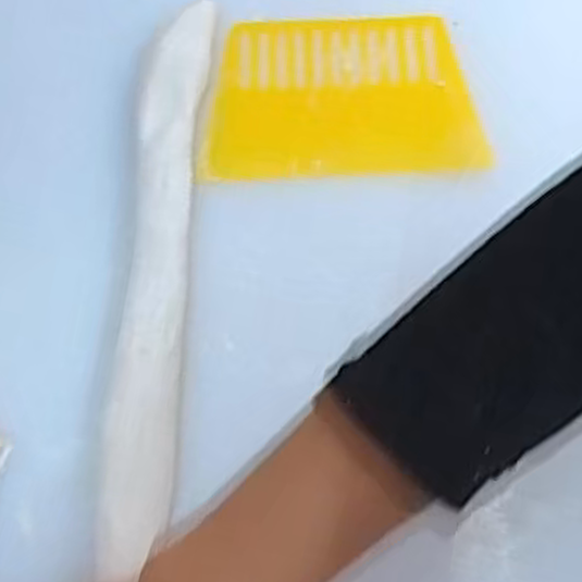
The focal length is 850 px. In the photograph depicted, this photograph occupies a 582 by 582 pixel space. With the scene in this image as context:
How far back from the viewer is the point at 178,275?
423 millimetres

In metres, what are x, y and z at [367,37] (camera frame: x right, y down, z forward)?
(0.043, -0.144, 0.487)

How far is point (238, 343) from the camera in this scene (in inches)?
17.18

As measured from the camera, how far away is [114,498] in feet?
1.267

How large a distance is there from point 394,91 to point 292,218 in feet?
0.305

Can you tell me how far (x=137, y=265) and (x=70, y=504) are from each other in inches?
4.72

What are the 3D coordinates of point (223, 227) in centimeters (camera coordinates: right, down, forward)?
(-3.7, -3.4, 45.9)

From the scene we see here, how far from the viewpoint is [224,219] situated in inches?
18.11

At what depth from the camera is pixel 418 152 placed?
46.1 cm

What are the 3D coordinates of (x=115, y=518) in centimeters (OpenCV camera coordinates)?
(-7.9, 10.2, 38.2)

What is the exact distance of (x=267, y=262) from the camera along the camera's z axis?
0.449 m

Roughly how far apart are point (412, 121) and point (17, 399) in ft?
0.841

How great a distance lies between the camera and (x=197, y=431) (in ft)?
1.361

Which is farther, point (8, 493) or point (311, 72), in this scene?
point (311, 72)

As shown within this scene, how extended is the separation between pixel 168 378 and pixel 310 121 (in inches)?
6.47

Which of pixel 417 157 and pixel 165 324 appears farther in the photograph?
pixel 417 157

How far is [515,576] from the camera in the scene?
39.3 centimetres

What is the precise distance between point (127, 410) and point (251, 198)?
0.443ft

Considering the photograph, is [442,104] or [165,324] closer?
[165,324]

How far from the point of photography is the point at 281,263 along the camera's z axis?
448 millimetres

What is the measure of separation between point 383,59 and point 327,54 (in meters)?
0.031
